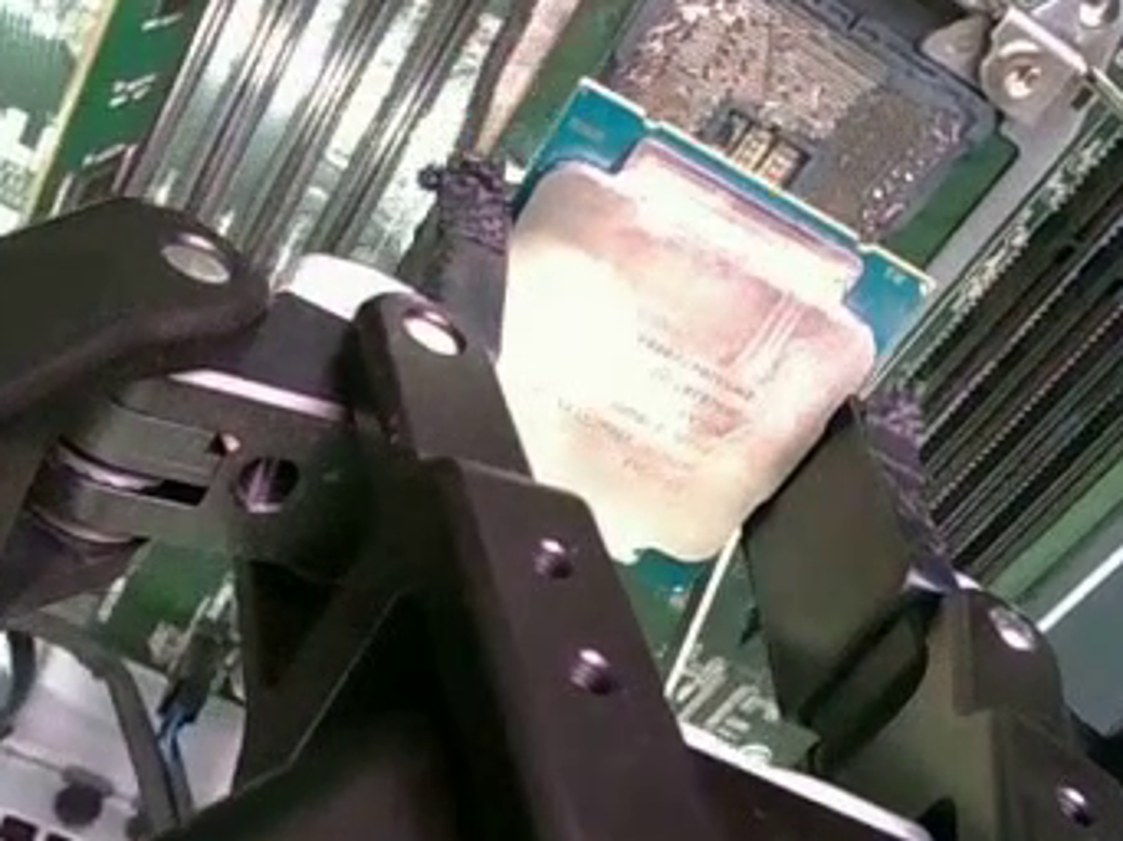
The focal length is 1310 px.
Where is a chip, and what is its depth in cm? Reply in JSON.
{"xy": [707, 297], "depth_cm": 14.0}
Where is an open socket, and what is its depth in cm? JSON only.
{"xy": [796, 54], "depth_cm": 17.9}
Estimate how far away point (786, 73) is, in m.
0.180
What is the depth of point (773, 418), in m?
0.147
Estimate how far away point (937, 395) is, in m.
0.211
